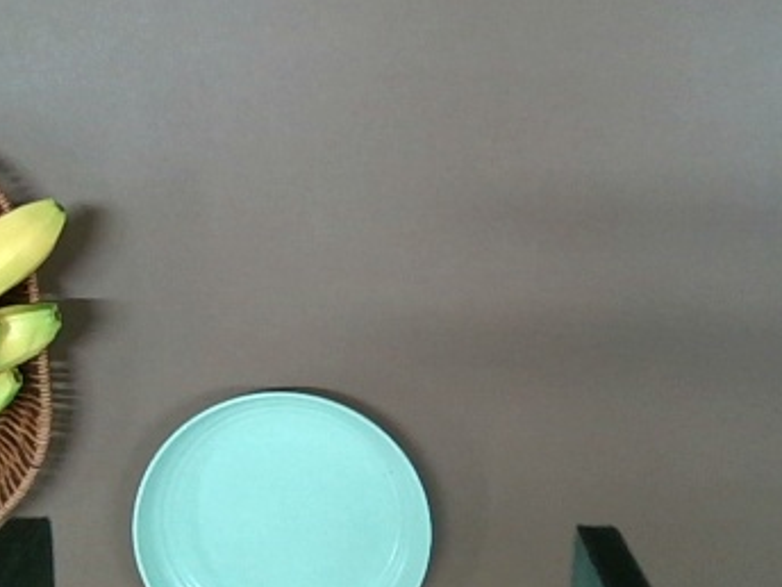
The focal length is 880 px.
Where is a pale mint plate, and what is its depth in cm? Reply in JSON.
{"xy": [280, 522], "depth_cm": 60.5}
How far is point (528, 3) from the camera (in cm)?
56.0
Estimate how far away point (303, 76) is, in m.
0.567
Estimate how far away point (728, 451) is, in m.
0.602
